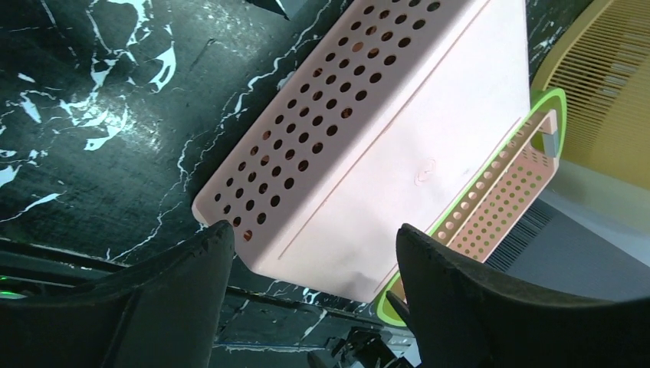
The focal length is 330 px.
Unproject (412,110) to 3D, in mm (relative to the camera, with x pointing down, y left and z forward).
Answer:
(-51, -62, 219)

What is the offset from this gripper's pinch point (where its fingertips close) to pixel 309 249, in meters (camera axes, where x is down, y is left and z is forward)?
(0.025, 0.004, 0.081)

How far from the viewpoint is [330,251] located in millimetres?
249

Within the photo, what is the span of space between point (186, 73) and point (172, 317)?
0.535 feet

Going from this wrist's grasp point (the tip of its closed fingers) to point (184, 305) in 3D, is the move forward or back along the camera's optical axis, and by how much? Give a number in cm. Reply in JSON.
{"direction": "back", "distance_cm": 5.5}

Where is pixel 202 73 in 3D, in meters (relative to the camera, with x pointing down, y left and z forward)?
(-0.073, 0.074, 0.210)

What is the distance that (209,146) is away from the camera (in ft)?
0.785

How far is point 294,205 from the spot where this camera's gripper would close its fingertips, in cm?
6.0

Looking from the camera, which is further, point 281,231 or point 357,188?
point 357,188

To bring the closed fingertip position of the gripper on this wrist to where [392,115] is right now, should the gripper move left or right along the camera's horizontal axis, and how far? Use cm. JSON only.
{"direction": "right", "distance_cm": 4.8}

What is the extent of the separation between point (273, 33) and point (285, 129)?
0.065 metres

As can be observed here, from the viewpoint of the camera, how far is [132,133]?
0.668ft

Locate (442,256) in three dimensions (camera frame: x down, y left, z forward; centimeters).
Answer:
(2.1, -3.8, 10.0)

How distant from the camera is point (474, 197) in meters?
0.390

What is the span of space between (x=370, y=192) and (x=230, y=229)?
0.412ft

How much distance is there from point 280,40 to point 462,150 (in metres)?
0.183

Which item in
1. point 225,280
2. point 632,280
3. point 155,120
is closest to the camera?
point 225,280

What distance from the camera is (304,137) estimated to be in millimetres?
226

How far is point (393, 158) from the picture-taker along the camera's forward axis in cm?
23.6

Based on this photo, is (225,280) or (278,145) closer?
(225,280)

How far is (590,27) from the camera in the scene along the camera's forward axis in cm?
47.3

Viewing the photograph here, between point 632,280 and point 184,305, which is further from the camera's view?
point 632,280

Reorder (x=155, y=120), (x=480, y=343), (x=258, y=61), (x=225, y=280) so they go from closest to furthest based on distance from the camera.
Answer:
1. (x=480, y=343)
2. (x=225, y=280)
3. (x=155, y=120)
4. (x=258, y=61)

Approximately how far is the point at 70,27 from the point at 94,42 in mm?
11

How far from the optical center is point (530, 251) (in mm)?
624

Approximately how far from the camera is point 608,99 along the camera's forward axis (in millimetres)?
448

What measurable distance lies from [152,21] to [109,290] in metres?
0.164
